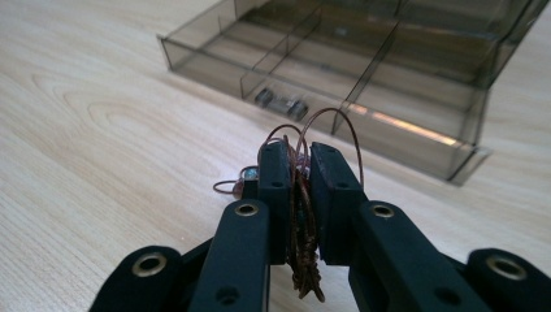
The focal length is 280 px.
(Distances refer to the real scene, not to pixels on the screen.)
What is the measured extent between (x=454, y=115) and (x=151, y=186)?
203mm

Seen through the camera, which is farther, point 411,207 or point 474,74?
point 474,74

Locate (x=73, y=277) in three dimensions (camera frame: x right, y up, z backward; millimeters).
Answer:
(-93, -56, -129)

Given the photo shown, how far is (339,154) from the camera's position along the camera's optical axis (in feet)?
0.316

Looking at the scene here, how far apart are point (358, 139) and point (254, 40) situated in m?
0.150

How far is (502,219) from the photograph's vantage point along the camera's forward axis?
0.145 metres

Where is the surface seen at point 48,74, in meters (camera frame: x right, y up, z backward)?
(-0.192, 0.069, -0.237)

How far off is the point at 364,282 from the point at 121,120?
193 millimetres

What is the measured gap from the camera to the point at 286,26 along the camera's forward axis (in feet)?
0.914

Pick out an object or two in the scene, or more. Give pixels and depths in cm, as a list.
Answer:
- drawer [390, 103]: 20.4 cm
- small knob [280, 102]: 18.4 cm

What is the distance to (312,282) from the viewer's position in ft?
0.279

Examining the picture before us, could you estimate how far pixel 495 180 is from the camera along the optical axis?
16.1 centimetres

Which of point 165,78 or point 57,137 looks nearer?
point 57,137

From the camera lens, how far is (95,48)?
264 mm

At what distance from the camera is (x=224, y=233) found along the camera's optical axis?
0.063 metres

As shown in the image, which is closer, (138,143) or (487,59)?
(138,143)

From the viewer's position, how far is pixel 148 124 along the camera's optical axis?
196 mm

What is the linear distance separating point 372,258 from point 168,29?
29.8 centimetres
